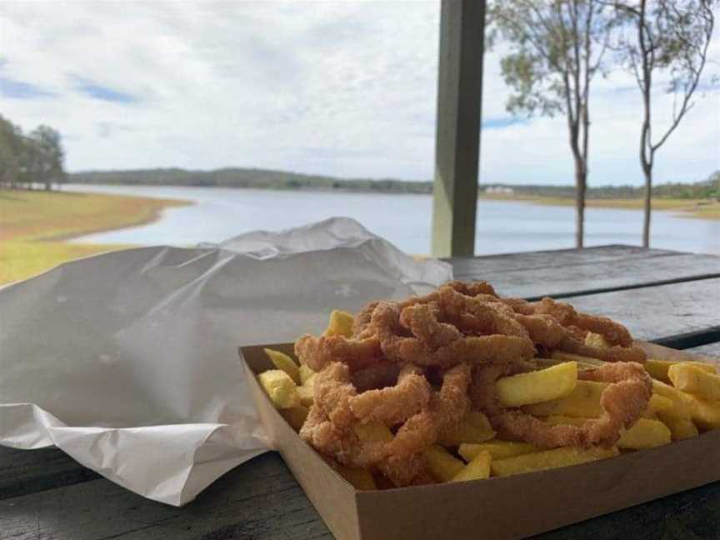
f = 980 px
Operator: I want to know how far the french fries at (550, 460) is from the camera. [millimeters]
Robot: 460 millimetres.
